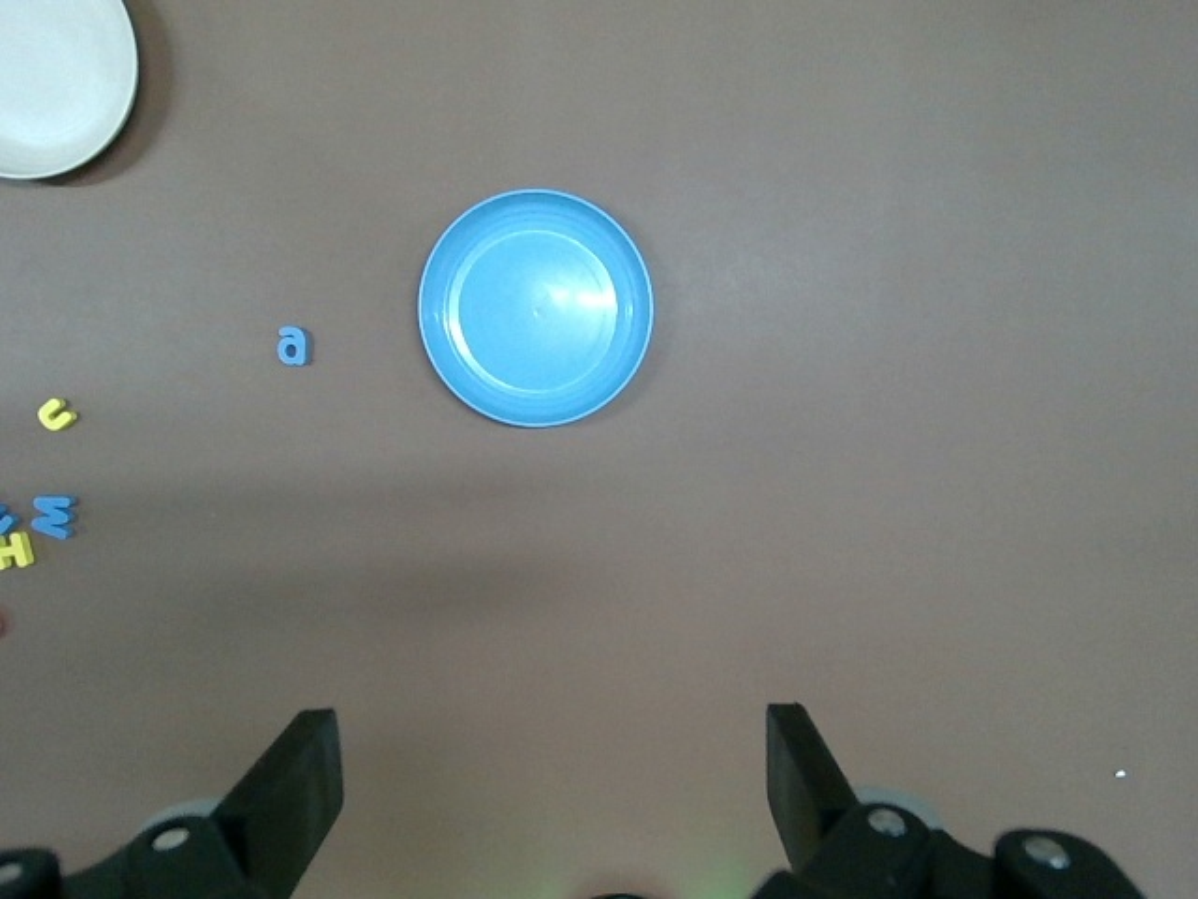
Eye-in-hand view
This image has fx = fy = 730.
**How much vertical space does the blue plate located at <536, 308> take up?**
Its top is 0.020 metres up.

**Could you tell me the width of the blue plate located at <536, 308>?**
Close to 0.196 metres.

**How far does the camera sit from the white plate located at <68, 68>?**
Estimated at 0.599 metres.

